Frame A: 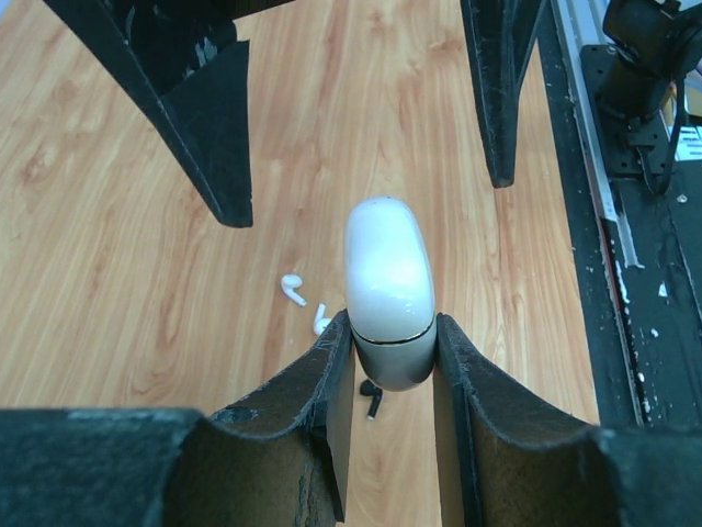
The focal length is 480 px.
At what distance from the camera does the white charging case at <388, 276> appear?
Maybe 11.2cm.

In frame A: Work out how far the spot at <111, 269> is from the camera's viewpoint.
The depth is 46.7cm.

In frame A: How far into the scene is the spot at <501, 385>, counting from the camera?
It's 9.3cm away.

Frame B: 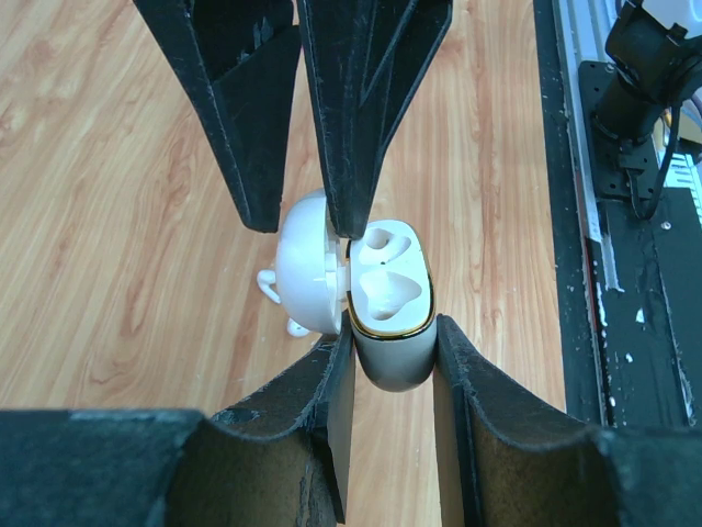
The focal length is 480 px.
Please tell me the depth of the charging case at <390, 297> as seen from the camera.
Somewhere near 12.1cm.

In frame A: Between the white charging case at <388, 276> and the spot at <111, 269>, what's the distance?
About 42.3cm.

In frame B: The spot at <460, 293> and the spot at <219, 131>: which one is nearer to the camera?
The spot at <219, 131> is closer to the camera.

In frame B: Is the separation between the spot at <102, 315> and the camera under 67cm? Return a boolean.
true

